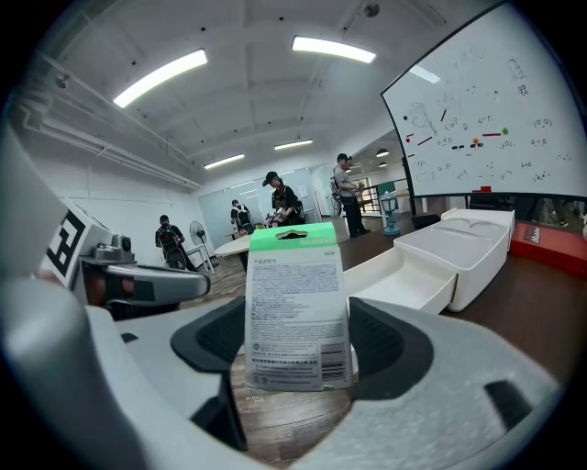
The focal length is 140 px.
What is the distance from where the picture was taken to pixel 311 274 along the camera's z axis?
9.3cm

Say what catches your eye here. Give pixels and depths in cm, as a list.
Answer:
- small package [298,307]: 8.3 cm

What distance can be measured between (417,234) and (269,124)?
485.7 centimetres

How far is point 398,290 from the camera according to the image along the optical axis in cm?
23.2

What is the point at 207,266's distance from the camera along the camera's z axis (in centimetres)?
341.4

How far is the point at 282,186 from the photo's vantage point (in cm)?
194.8

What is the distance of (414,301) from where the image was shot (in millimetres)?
190

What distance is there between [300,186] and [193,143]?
3.819m

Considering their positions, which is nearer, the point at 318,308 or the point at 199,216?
the point at 318,308

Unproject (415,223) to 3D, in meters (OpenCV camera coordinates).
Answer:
(0.599, -0.037, 0.561)

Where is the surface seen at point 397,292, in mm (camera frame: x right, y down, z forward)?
(208, 124, 229)

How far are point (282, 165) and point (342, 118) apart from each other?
254.0 centimetres

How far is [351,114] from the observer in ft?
9.825

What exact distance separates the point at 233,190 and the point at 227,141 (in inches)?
64.83

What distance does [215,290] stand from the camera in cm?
210.8

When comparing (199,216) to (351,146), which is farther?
(199,216)

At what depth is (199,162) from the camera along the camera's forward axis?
4175 millimetres

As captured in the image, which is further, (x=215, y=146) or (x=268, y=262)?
(x=215, y=146)
